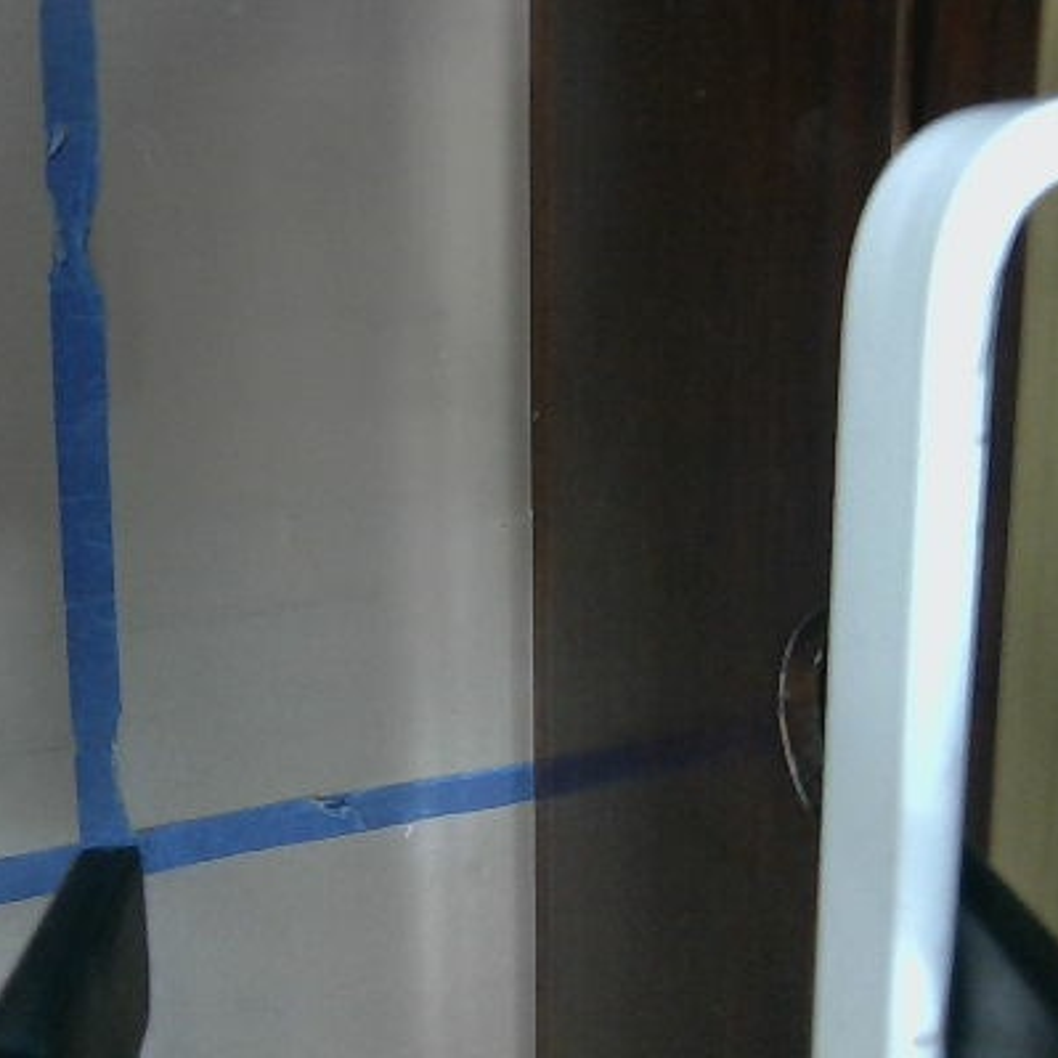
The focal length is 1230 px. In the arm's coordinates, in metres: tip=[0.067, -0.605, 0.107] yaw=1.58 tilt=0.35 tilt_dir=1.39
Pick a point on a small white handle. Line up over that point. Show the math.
Small white handle: pixel (913, 584)
Spot straight below the gripper: (298, 613)
Offset right in the image ~ 0.033 m
Offset up in the image ~ 0.044 m
Image right, in the arm's axes = (cos(yaw), sin(yaw)) = (cos(1.58), sin(1.58)) = (-0.009, 1.000)
Image up, in the arm's axes = (-sin(yaw), cos(yaw)) = (-1.000, -0.009)
Move = offset right * image right + offset up * image up = 0.033 * (-0.009, 1.000) + 0.044 * (-1.000, -0.009) = (-0.044, 0.033) m
Target = tip + move = (0.067, -0.605) + (-0.044, 0.033) = (0.023, -0.572) m
Length of the move = sqrt((-0.044)**2 + 0.033**2) = 0.055 m
Lined up before moving (within 0.02 m)? 0.055 >= 0.02, so no
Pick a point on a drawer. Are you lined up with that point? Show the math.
Drawer: pixel (714, 314)
Spot straight below the gripper: (298, 613)
Offset right in the image ~ 0.052 m
Offset up in the image ~ 0.068 m
Image right, in the arm's axes = (cos(yaw), sin(yaw)) = (cos(1.58), sin(1.58)) = (-0.009, 1.000)
Image up, in the arm's axes = (-sin(yaw), cos(yaw)) = (-1.000, -0.009)
Move = offset right * image right + offset up * image up = 0.052 * (-0.009, 1.000) + 0.068 * (-1.000, -0.009) = (-0.068, 0.051) m
Target = tip + move = (0.067, -0.605) + (-0.068, 0.051) = (-0.001, -0.554) m
Length of the move = sqrt((-0.068)**2 + 0.051**2) = 0.085 m
Lined up (within 0.02 m)? 0.085 >= 0.02, so no
